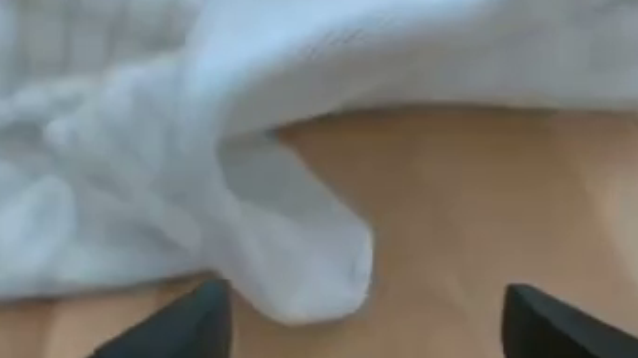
how far ahead along the gripper direction is the cloth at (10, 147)
Answer: 163 millimetres.
is the cloth left of the jaws
Answer: Yep.
